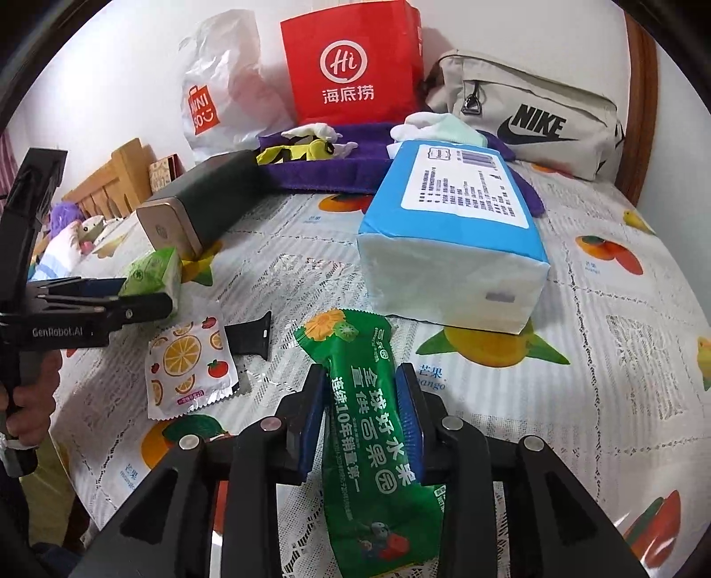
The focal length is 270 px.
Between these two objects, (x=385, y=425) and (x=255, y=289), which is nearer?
(x=385, y=425)

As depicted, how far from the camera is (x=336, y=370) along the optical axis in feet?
0.371

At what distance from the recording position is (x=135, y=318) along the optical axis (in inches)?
5.16

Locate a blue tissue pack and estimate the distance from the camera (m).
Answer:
[453, 235], 0.109 m

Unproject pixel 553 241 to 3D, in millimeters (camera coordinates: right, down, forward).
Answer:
(169, -53, 193)

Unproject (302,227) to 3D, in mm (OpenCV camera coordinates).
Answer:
(-51, -65, 229)

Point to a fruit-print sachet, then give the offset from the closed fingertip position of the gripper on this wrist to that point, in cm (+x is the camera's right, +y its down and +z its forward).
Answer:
[189, 369], offset (-9.8, 0.1, 0.0)

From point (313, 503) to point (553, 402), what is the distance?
0.120 metres

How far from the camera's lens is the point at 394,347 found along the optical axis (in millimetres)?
139

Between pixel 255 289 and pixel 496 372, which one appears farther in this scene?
pixel 255 289

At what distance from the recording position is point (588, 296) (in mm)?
147

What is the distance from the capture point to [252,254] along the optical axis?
0.210m

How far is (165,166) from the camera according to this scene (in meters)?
0.666

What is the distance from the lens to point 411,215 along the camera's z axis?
0.390 ft

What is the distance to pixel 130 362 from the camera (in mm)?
143

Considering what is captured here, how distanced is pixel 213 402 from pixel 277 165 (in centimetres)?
24.4

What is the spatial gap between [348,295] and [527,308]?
0.104 metres

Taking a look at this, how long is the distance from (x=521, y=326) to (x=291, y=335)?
0.128 m

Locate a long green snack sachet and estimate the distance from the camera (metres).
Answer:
(368, 400), 0.108 metres

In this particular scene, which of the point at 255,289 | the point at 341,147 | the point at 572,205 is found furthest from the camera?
the point at 341,147
